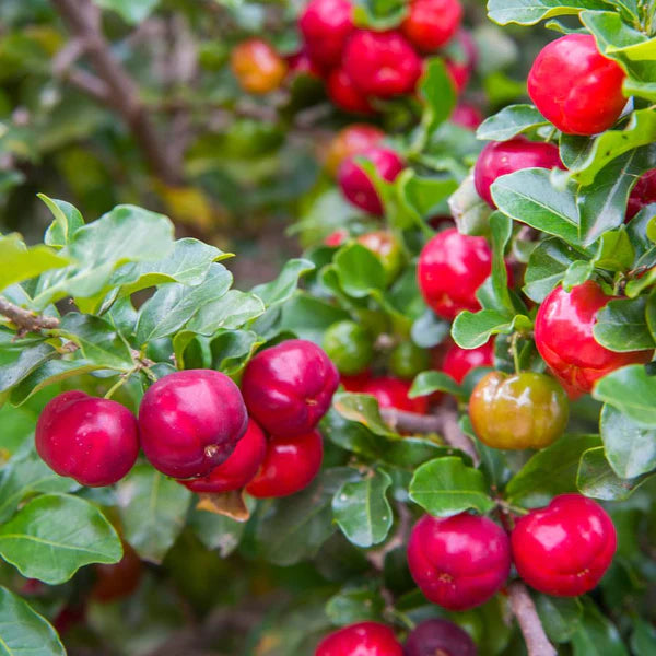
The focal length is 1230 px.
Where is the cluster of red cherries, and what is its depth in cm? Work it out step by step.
Position in the image: (203, 428)
Edge pixels: (37, 447), (326, 410)
Apparent span = √((326 − 37)² + (447 − 410)²) = 291 px
Actual span ≈ 6.0 cm
Distance from the camera = focal length × actual span ÷ apparent span = 1230 × 6.0 ÷ 291 = 25.4 cm
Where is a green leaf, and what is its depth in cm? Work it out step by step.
Position in the image: (151, 511)
Edge pixels: (145, 465), (157, 563)
Apparent span = √((157 − 145)² + (563 − 465)²) = 99 px
Actual span ≈ 2.4 cm
Distance from the camera = focal length × actual span ÷ apparent span = 1230 × 2.4 ÷ 99 = 29.8 cm
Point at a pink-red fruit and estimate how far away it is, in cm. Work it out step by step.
Position in the image: (191, 422)
Edge pixels: (152, 465), (230, 379)
Apparent span = √((230 − 152)² + (465 − 379)²) = 116 px
Actual span ≈ 2.3 cm
Distance from the camera = focal length × actual span ÷ apparent span = 1230 × 2.3 ÷ 116 = 24.4 cm
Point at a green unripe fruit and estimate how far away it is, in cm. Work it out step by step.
Position in the image: (349, 347)
Edge pixels: (336, 324), (362, 371)
Apparent span = √((362 − 336)² + (371 − 324)²) = 54 px
Actual span ≈ 1.4 cm
Distance from the camera = focal length × actual span ÷ apparent span = 1230 × 1.4 ÷ 54 = 31.9 cm
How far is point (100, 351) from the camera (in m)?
0.246
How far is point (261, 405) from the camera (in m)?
0.273
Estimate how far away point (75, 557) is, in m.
0.272
